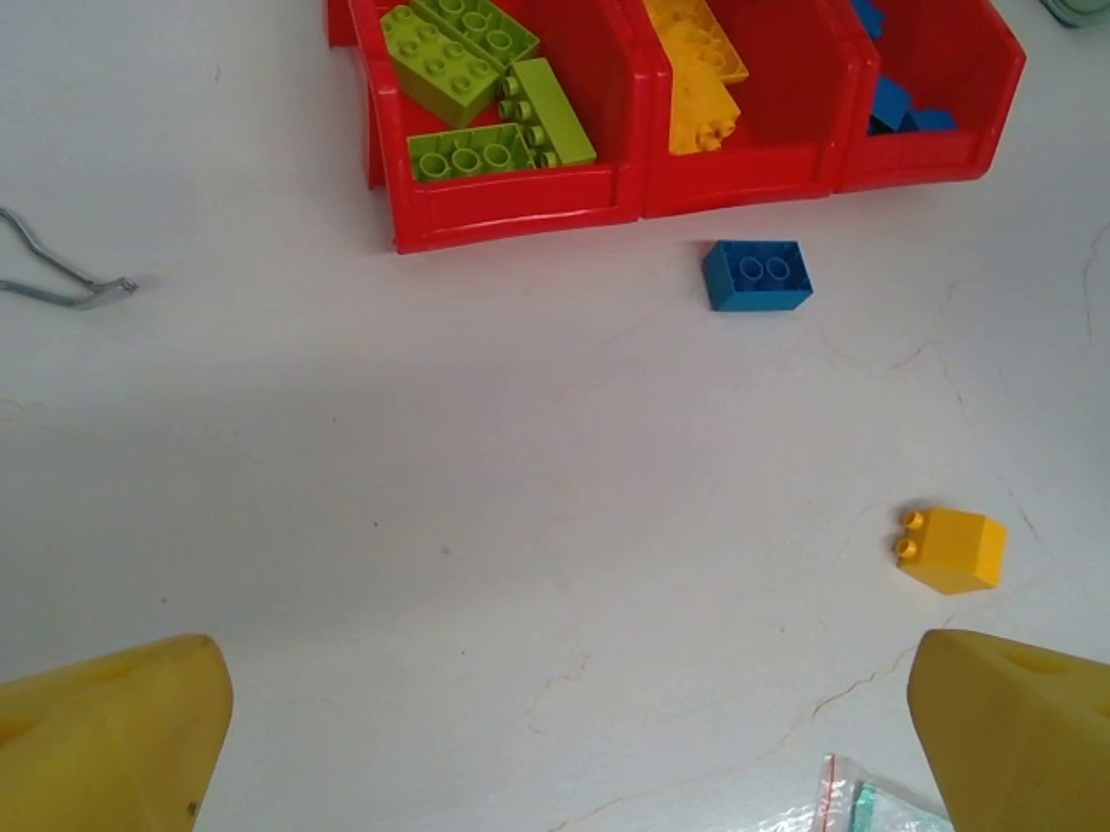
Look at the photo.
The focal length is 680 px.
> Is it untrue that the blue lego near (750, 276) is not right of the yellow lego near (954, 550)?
no
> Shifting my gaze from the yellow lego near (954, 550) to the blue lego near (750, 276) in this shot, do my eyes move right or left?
left
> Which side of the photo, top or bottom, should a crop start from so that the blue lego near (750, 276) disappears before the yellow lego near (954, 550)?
top
